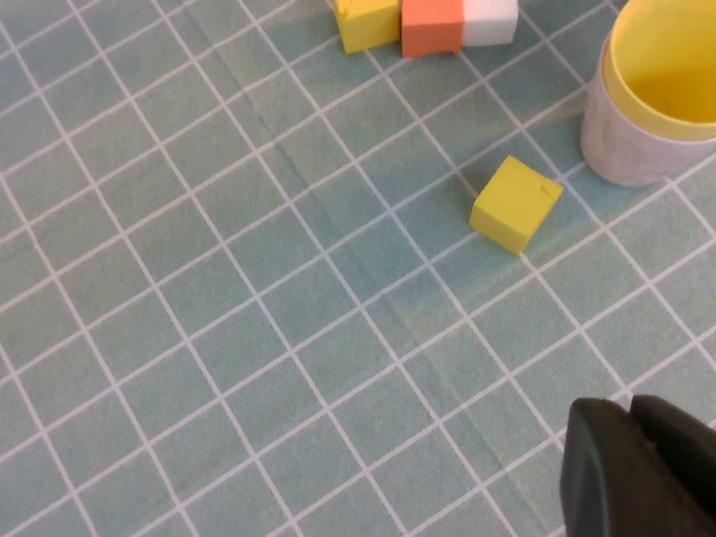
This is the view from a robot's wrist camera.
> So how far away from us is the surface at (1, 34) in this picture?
18.4 in
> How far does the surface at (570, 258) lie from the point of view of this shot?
15.6 in
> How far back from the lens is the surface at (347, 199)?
16.4 in
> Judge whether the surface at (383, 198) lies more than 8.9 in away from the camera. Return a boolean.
true
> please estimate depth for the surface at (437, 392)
15.0 in
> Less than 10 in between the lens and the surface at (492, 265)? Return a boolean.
false
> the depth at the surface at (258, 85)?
17.3 in
